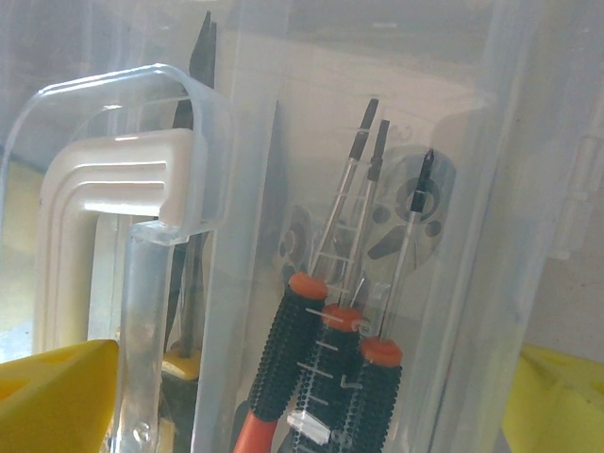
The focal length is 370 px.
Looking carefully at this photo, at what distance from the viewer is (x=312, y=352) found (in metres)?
0.104

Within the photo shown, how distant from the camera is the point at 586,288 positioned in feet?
0.470

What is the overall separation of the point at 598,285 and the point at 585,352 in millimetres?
27

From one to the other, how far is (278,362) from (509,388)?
0.191 feet

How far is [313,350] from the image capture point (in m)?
0.105

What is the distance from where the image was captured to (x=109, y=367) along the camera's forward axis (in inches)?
3.54

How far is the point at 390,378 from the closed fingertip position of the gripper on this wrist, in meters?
0.024

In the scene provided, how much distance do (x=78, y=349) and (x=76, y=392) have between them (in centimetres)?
1.0

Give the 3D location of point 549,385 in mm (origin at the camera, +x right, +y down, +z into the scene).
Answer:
(49, 31, 72)

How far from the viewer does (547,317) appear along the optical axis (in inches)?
5.89

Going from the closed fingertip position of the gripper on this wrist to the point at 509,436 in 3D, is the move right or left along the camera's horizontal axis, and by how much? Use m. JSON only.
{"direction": "right", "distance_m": 0.048}

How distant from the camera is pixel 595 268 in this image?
5.56 inches

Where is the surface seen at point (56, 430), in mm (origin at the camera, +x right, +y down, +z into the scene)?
(-47, 40, 71)

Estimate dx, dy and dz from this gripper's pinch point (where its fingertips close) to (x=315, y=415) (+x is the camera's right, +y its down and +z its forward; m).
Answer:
(0.003, 0.018, 0.007)

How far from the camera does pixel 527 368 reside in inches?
3.13

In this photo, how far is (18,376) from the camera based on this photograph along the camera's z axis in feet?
0.237

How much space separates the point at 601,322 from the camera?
0.465 ft

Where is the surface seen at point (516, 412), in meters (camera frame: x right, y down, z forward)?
(0.049, 0.042, 0.084)

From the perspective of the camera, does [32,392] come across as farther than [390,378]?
No

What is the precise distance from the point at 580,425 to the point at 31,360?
0.107m

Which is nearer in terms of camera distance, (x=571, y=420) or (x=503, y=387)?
(x=571, y=420)

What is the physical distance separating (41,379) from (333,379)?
0.068m
